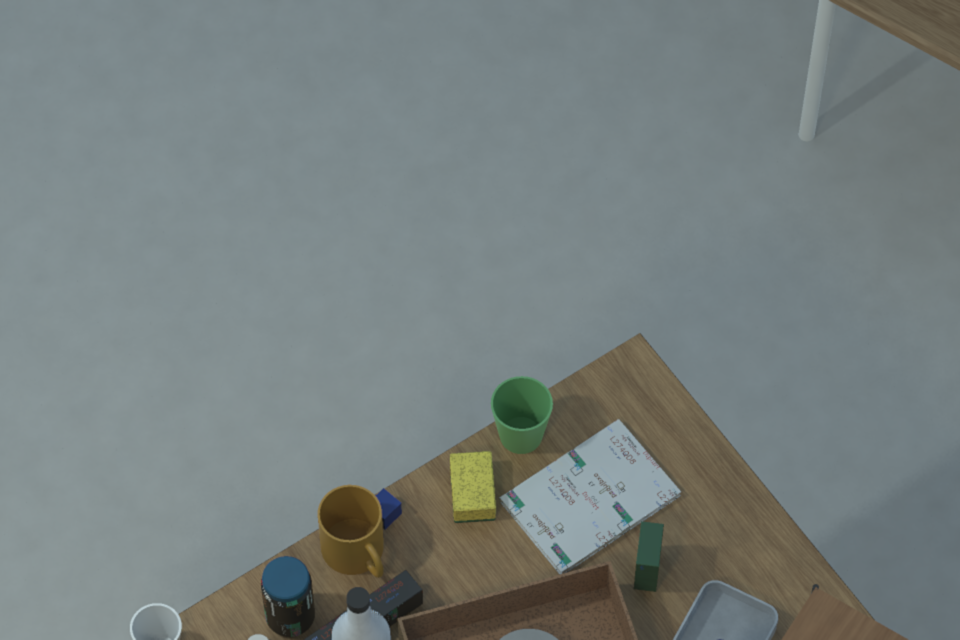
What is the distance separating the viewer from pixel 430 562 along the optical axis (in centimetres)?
452.4

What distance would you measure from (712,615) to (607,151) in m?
1.41

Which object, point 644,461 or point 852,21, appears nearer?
point 644,461

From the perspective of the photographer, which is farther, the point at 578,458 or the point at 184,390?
the point at 184,390

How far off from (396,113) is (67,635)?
3.686ft

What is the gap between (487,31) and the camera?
5.83 metres

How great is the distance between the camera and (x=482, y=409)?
5450mm

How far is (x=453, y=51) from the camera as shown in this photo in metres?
5.81

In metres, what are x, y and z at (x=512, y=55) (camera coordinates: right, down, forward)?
(0.058, -0.469, 5.802)

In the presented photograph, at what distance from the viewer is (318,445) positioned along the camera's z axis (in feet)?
17.77

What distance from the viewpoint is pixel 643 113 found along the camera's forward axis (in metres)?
5.74

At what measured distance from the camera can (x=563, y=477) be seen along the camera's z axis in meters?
4.57

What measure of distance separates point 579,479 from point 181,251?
1265 mm

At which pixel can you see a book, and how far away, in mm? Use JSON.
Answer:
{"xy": [590, 497], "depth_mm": 4558}

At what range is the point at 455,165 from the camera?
5688mm

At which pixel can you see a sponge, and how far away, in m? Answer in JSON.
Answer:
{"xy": [472, 487], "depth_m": 4.536}

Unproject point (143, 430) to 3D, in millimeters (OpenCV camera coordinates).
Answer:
(-558, 183, 5431)

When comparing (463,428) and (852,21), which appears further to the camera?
(852,21)

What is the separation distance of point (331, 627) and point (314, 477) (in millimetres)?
979
